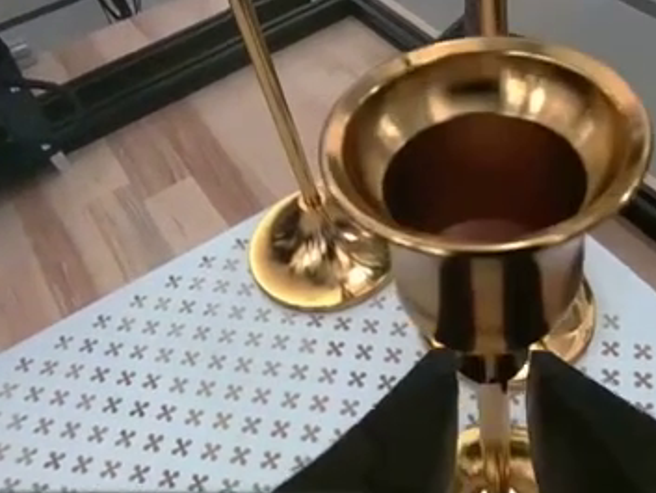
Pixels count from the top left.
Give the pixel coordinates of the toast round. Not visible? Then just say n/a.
n/a

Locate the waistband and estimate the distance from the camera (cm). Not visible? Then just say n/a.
n/a

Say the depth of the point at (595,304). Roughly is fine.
Around 21cm.

